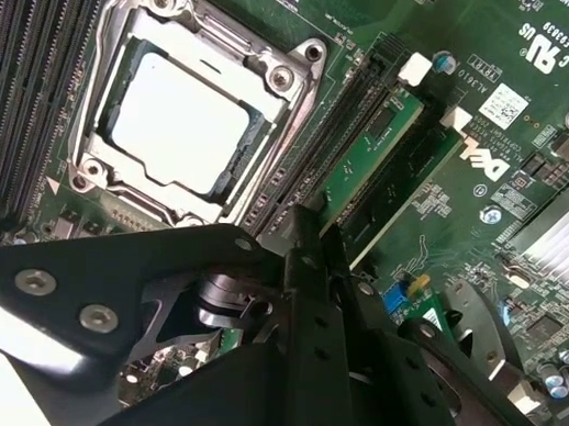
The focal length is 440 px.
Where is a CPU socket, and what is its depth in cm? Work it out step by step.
Location: (194, 107)
Edge pixels: (89, 77), (286, 147)
Apparent span = sqrt((286 - 89)^2 + (147 - 77)^2) = 209 px
True span: about 7.7 cm
Depth = focal length * true span / apparent span = 440 * 7.7 / 209 = 16.2 cm
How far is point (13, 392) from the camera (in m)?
0.07
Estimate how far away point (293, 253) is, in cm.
13.0
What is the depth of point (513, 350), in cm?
13.2
